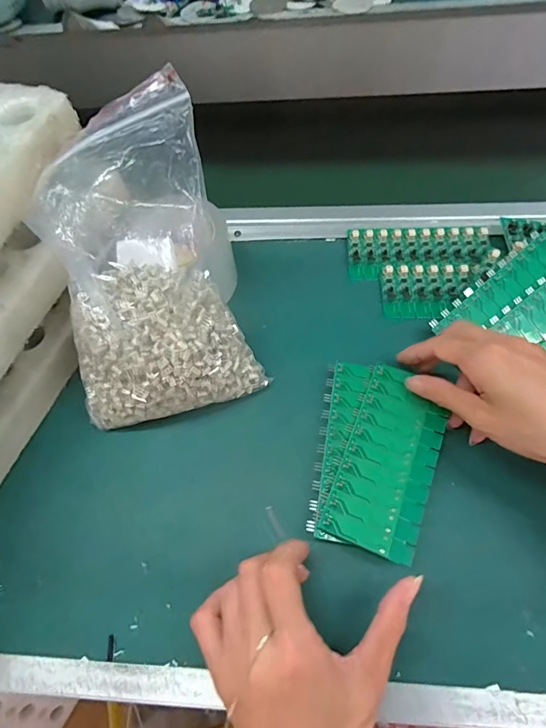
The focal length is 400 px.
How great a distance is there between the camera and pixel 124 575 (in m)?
0.287

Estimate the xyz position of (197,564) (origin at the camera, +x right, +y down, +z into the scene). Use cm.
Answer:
(-5.3, 14.1, 28.4)

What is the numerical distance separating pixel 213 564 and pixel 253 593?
6.6 centimetres

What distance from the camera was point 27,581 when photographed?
0.946 feet

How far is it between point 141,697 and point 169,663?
0.87 inches

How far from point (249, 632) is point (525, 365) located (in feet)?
0.736

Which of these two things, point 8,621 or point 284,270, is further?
point 284,270

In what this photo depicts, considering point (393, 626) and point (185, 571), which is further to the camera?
point (185, 571)

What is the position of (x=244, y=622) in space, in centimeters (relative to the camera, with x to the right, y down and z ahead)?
(-1.6, 14.3, 22.4)

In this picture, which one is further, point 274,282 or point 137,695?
point 274,282

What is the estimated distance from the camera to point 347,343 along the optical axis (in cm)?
36.9

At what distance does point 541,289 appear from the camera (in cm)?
34.1

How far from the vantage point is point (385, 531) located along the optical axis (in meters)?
0.268

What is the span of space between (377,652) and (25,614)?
0.235 meters

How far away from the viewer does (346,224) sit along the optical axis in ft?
1.397

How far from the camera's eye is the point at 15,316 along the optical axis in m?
0.289

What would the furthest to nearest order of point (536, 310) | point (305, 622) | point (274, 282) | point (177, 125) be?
point (274, 282) → point (536, 310) → point (177, 125) → point (305, 622)

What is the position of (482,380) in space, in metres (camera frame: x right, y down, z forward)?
(0.133, 0.010, 0.257)

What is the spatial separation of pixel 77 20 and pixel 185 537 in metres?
0.722

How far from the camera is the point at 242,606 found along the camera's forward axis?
228mm

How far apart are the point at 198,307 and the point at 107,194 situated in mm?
95

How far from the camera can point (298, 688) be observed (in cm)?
19.9

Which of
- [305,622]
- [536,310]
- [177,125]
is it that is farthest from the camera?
[536,310]
